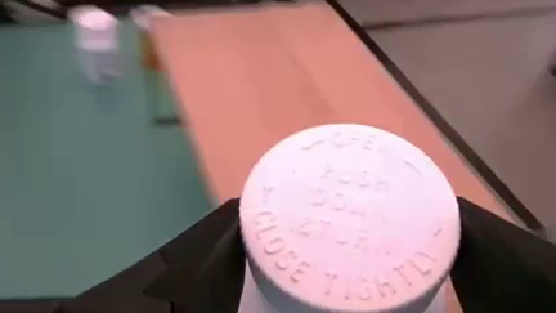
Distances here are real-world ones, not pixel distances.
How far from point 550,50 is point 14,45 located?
9.432 feet

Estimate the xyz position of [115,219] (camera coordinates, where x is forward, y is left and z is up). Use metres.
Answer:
(0.413, 0.156, -0.061)

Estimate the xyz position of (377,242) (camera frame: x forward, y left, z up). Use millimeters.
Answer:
(89, -21, -18)

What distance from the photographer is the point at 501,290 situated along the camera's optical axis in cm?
7.5

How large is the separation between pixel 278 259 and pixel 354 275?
16 mm

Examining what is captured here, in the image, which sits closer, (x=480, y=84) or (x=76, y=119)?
(x=76, y=119)

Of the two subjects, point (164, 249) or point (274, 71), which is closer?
point (164, 249)

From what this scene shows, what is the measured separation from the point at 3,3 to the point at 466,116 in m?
1.87

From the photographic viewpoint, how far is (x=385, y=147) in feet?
0.34

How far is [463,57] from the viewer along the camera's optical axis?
89.54 inches

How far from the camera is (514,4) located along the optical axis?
2.83 metres

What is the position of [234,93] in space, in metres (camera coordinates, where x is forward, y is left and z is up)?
(0.338, 0.034, 0.051)

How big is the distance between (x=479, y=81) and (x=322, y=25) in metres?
2.01

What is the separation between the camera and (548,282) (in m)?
0.06

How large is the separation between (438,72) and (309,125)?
2.02m

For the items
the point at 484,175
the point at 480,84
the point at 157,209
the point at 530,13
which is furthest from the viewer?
the point at 530,13

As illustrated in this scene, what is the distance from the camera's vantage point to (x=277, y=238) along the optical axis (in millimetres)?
90

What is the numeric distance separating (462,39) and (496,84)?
40.4 cm

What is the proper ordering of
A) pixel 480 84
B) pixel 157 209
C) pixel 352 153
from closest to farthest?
pixel 352 153 → pixel 157 209 → pixel 480 84

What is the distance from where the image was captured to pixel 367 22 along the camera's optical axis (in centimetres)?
234.1

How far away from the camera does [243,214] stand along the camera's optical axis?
0.10m

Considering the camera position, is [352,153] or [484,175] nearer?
[352,153]

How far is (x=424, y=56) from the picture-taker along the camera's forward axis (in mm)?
2219
